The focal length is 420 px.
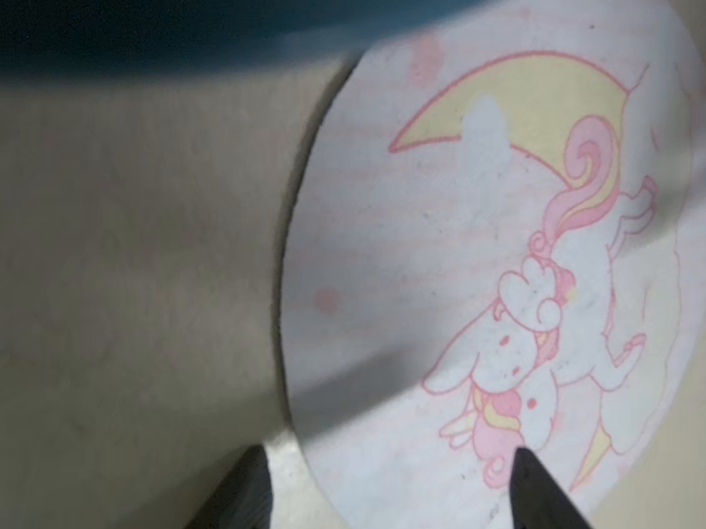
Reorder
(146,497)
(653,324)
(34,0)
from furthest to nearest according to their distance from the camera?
1. (653,324)
2. (146,497)
3. (34,0)

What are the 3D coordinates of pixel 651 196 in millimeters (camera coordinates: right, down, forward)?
(103, -22, 131)

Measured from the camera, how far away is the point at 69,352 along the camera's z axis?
8.4 centimetres

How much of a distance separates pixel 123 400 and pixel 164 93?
55 millimetres

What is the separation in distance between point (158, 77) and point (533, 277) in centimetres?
10.3

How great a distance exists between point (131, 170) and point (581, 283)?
124 mm

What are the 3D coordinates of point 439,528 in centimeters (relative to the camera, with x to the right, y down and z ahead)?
(2.7, 7.3, 12.7)

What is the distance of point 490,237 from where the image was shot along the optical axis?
11.0 centimetres

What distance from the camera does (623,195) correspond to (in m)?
0.13

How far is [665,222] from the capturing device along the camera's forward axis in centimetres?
13.7

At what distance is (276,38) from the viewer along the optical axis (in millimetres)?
82

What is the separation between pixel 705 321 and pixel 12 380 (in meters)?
0.22

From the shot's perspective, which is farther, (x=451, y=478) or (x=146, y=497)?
(x=451, y=478)

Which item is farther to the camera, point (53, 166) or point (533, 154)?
point (533, 154)

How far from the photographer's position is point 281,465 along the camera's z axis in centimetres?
10.4

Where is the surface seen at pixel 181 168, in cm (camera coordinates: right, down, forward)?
(-3.1, -1.7, 8.2)

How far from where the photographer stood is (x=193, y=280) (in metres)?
0.09

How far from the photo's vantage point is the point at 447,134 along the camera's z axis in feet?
0.32

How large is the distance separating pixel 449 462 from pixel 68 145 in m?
0.12

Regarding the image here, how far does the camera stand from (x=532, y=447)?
0.14 meters

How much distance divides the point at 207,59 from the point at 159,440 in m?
0.07

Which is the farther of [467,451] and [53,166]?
[467,451]

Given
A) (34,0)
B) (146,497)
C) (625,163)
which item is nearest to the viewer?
(34,0)
